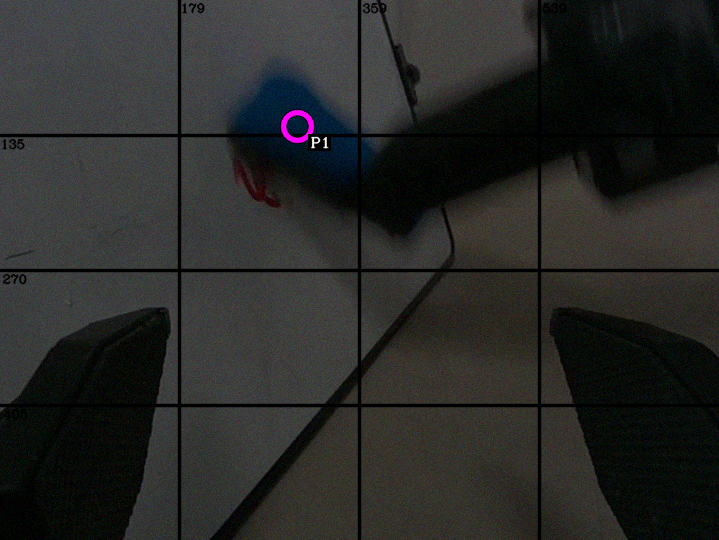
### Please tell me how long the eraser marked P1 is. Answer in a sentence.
The true length of the eraser marked P1, not its pixel size, is 0.039 m.

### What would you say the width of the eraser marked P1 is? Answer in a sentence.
The width across the eraser marked P1 works out to 0.023 m.

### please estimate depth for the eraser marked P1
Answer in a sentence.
The eraser marked P1 is at a depth of 0.169 m.

